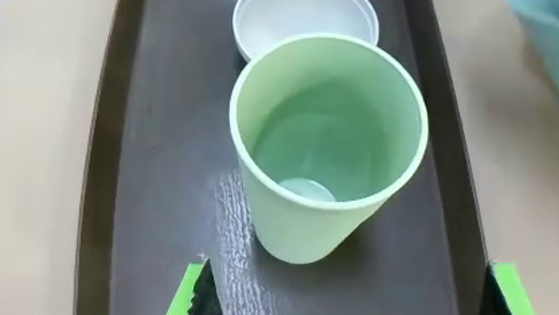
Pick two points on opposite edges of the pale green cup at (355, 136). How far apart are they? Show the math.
Physical size: about 8.3 cm
Opposite edges: (241, 164), (426, 120)
Apparent size = sqrt((426 - 241)^2 + (164 - 120)^2) = 190 px
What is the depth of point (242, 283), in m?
0.324
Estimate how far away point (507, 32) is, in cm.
47.7
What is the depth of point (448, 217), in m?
0.368
